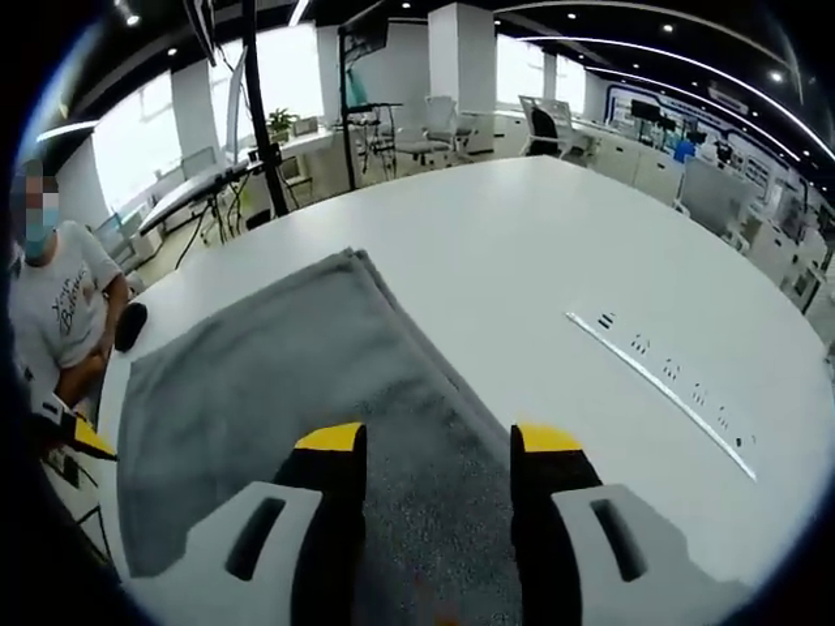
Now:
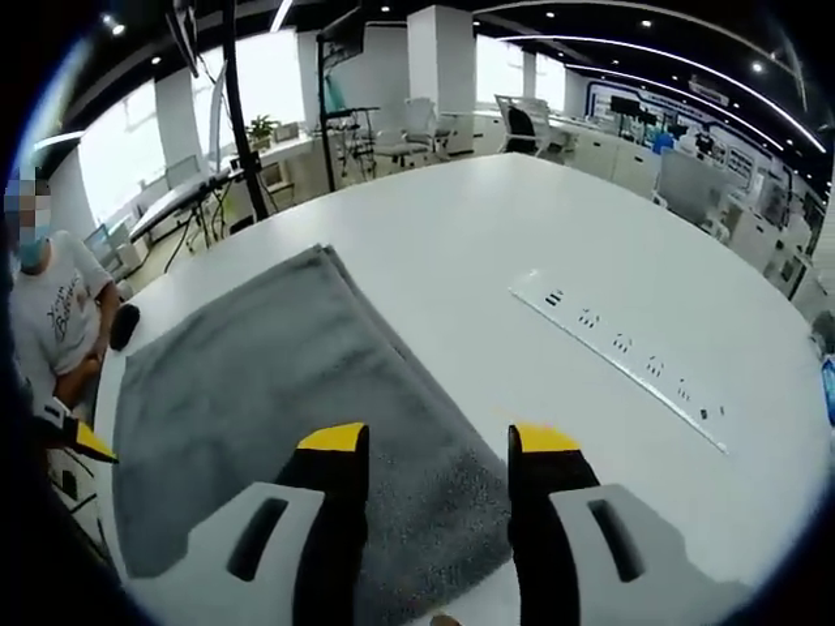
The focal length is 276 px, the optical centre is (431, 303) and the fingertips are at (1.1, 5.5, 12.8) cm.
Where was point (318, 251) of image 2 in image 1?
[350, 255]
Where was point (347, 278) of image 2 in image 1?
[383, 287]
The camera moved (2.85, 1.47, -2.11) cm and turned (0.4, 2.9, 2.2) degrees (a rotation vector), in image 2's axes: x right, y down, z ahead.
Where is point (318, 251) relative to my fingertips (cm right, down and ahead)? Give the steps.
Same point in image 1: (350, 255)
Lens distortion: too large to triangulate
Estimated depth ≈ 31.5 cm
Right of the camera ≈ -13.9 cm
Down from the camera ≈ -6.4 cm
From the fingertips = (right, down, depth) - fingertips = (-13.9, -6.4, 31.5) - (1.1, 5.5, 12.8) = (-15.0, -11.9, 18.7) cm
Between the fingers? no
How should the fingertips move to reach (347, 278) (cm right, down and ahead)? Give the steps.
Same point in image 1: (383, 287)
Lens distortion: too large to triangulate
Estimated depth ≈ 29.7 cm
Right of the camera ≈ -9.4 cm
Down from the camera ≈ -2.8 cm
From the fingertips = (right, down, depth) - fingertips = (-9.4, -2.8, 29.7) - (1.1, 5.5, 12.8) = (-10.5, -8.3, 16.9) cm
Between the fingers? no
